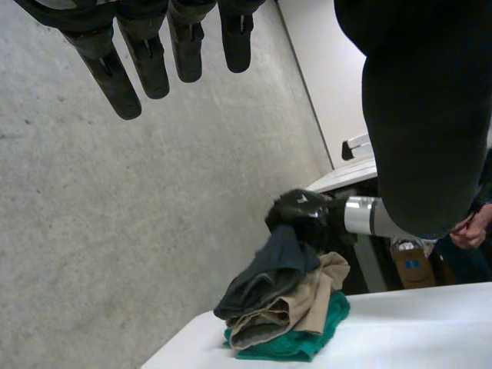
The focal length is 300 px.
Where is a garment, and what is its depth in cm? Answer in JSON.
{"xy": [300, 310], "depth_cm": 50.8}
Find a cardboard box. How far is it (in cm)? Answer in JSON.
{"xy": [413, 267], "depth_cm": 170.4}
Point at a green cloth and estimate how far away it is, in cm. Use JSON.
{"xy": [294, 346], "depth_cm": 50.2}
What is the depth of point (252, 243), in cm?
124.6
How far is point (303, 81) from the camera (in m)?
2.629
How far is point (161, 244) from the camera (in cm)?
84.2
